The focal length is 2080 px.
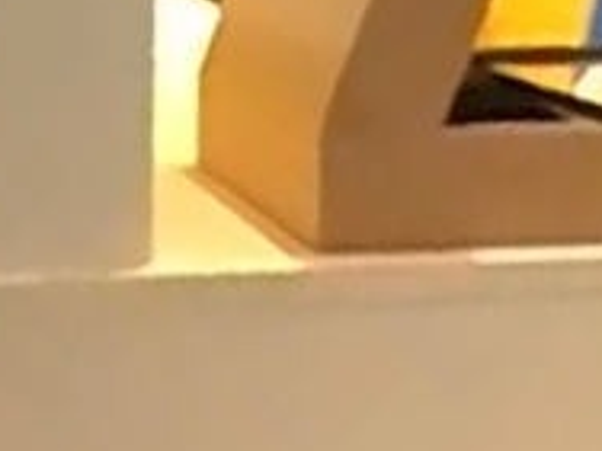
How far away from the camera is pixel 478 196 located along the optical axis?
1.51 metres

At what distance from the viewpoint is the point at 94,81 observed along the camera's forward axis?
4.580ft

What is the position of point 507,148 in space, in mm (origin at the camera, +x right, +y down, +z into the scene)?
(147, -55, 1512)

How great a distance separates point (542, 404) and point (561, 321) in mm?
75

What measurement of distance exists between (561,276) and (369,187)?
0.15 meters

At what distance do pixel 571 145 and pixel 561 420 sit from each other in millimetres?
211

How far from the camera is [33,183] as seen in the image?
4.594 feet

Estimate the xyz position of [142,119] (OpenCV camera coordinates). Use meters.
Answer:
(-0.108, -0.072, 1.416)

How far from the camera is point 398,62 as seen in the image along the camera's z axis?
1.48m

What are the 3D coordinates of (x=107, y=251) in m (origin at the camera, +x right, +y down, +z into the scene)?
(-0.133, 0.018, 1.431)

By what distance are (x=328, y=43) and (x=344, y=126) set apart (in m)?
0.09

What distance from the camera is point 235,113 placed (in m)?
1.69

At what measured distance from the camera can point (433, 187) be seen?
4.934 ft

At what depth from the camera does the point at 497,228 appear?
4.994 feet

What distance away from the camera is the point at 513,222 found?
1.52 meters

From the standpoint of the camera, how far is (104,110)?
1.40 metres
